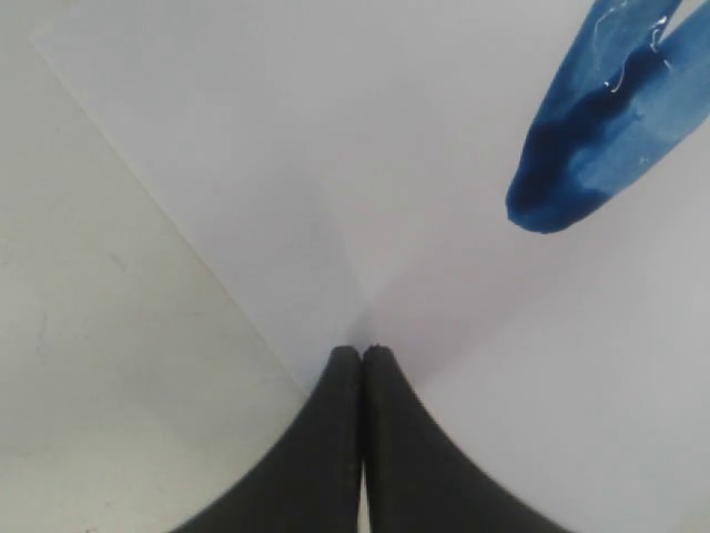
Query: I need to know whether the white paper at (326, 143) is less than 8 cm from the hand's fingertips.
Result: Yes.
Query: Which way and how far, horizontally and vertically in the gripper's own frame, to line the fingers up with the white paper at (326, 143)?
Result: Left: 0.8 cm, up: 5.0 cm.
